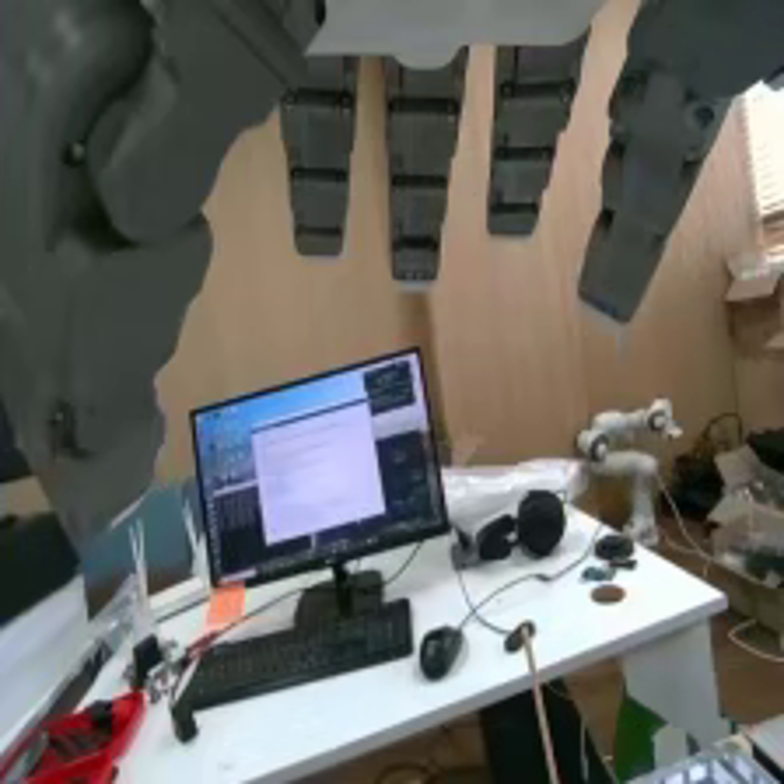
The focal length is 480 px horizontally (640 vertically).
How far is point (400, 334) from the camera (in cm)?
274.9
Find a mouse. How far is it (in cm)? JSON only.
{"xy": [442, 645], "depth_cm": 78.6}
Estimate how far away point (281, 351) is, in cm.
263.8
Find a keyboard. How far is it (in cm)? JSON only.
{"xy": [225, 673], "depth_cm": 89.6}
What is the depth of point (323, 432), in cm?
106.3
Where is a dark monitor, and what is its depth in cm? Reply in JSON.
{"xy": [334, 470], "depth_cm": 105.6}
